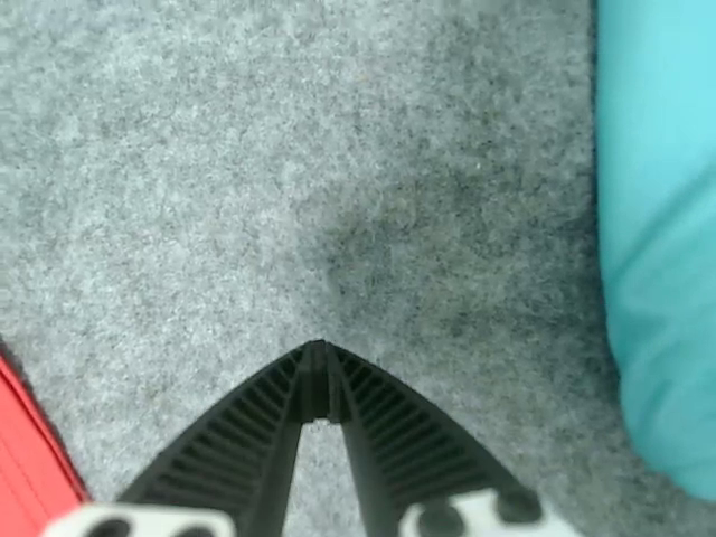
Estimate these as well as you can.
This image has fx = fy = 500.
farther item, the surface at (653, 18) vs the surface at (586, 361) - the surface at (586, 361)
the surface at (376, 199) observed depth - 6 inches
depth of the surface at (60, 152) - 6 inches
distance from the surface at (653, 18) to the surface at (38, 317) - 7 inches
range to the surface at (38, 317) - 6 inches
viewer distance to the surface at (270, 77) - 6 inches
the surface at (235, 216) distance to camera - 6 inches
